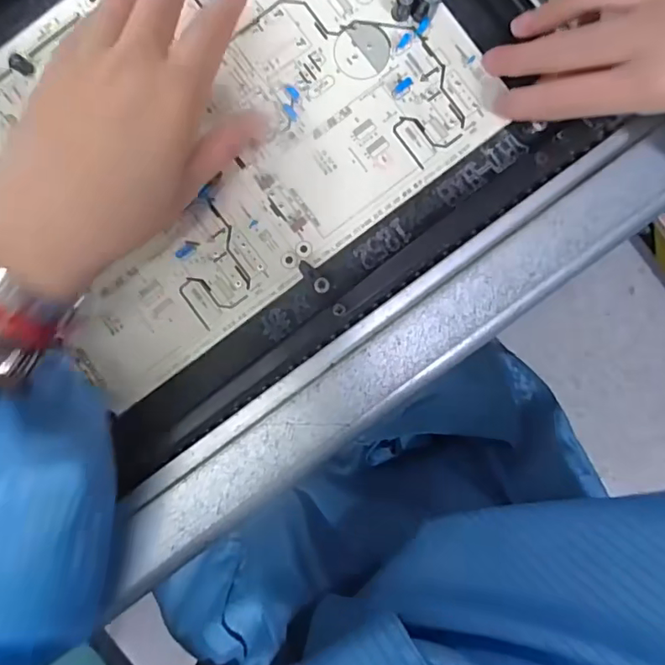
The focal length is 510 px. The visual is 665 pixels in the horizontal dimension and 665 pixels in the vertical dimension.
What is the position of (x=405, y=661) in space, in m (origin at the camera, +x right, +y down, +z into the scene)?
(0.028, 0.129, 0.229)

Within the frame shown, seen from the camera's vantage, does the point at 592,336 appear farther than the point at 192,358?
Yes

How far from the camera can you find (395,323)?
0.269 m

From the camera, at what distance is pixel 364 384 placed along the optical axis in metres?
0.270

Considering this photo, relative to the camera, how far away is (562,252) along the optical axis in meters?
0.267

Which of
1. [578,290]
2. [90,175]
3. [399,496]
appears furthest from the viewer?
[578,290]

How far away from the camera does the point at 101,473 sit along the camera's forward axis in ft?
0.685

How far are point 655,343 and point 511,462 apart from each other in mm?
885

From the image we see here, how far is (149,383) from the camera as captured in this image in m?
0.276

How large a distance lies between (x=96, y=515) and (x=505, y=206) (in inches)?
9.60

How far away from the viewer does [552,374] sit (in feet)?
3.546

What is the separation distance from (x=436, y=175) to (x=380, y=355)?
0.100 m

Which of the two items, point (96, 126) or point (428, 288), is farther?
point (428, 288)

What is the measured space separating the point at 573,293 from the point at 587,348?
0.116 meters

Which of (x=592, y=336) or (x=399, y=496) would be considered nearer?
(x=399, y=496)

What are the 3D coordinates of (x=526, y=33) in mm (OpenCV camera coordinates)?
(97, -150, 246)

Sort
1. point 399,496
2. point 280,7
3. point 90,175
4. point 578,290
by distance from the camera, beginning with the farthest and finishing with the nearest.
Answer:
1. point 578,290
2. point 399,496
3. point 280,7
4. point 90,175

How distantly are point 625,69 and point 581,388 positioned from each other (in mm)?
992

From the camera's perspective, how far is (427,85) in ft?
0.867

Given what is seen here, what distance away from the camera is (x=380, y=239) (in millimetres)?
273

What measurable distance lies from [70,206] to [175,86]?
6.0 cm

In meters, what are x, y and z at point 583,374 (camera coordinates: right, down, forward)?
(0.503, 0.076, 1.097)

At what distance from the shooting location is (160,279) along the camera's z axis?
27.0 centimetres
